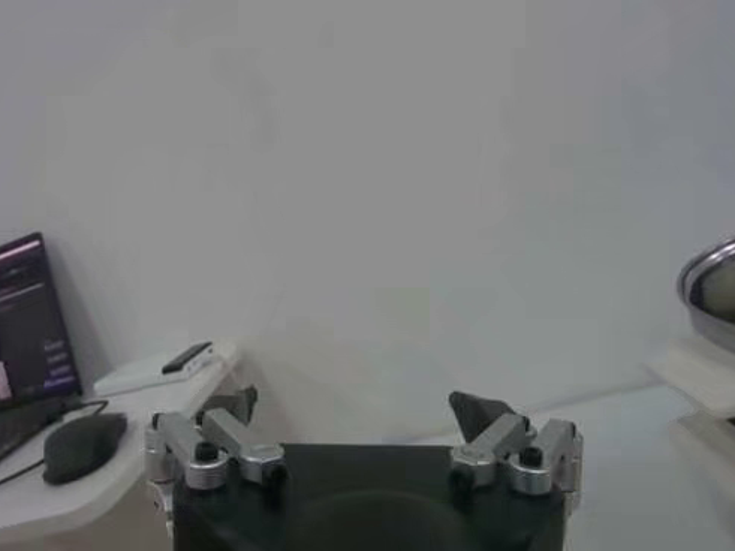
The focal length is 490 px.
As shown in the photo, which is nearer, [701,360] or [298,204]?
[701,360]

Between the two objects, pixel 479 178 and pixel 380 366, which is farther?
pixel 380 366

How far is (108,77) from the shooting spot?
64.9 centimetres

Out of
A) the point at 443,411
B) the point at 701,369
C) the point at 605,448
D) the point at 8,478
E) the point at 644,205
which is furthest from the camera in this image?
the point at 443,411

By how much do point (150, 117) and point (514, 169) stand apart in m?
0.49

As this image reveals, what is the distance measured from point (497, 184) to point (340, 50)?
25.9 cm

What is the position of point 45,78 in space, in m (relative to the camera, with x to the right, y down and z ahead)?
(-0.452, -0.277, 0.659)

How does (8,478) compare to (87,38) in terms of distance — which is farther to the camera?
(87,38)

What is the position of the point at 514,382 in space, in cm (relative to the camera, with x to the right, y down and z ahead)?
(19.7, 14.5, 67.9)

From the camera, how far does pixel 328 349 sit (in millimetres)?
696

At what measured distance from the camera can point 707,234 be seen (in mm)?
617

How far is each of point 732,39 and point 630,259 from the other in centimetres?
26.2

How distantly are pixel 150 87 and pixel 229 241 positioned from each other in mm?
232

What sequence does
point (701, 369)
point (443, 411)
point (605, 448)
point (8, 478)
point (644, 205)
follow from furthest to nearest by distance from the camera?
point (443, 411) > point (644, 205) > point (605, 448) > point (8, 478) > point (701, 369)

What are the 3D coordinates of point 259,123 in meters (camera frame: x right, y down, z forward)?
(-0.143, -0.200, 0.642)

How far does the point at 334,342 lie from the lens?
0.69 meters

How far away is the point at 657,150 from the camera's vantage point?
0.60 meters

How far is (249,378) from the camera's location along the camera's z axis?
0.72 m

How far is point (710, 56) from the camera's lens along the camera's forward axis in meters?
0.58

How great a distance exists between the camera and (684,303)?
0.36m

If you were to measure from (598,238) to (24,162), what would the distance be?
31.54 inches

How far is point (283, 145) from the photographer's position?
2.114 ft

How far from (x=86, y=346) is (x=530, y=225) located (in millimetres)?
673
